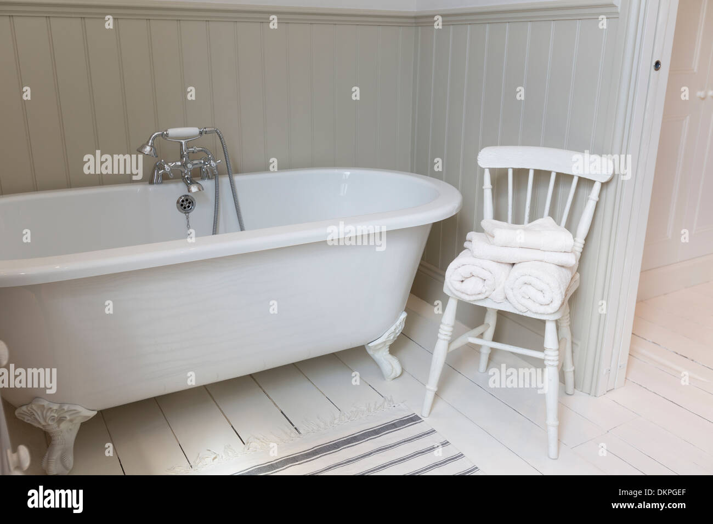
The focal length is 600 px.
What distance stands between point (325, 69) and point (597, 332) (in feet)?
5.09

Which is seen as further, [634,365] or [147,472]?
[634,365]

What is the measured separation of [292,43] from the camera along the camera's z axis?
8.29ft

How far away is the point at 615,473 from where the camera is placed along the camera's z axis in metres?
1.71

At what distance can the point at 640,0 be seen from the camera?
175 cm

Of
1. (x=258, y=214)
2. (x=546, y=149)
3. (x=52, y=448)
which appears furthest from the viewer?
(x=258, y=214)

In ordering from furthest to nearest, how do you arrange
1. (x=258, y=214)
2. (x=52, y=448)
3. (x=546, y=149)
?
(x=258, y=214) → (x=546, y=149) → (x=52, y=448)

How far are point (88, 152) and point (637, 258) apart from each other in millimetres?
1996

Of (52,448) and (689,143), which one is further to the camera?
(689,143)

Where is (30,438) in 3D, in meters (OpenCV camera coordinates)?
(-1.01, 0.55, 1.88)

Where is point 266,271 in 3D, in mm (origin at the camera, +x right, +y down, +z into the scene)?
(-260, 26, 1739)

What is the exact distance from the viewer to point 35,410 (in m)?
1.61

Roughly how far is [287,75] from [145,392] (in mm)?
1447

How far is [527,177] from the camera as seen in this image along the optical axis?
7.42 feet

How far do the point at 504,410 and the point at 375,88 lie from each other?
154cm

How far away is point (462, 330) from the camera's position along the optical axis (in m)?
2.60

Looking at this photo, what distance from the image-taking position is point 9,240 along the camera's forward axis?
1964mm

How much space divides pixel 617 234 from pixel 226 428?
4.61 ft

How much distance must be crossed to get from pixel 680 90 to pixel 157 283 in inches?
93.5

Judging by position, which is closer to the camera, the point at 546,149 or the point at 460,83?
the point at 546,149

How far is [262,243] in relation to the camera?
5.38 ft

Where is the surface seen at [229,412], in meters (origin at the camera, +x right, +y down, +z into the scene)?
(-0.42, 0.50, 2.02)

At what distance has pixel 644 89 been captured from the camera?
71.6 inches
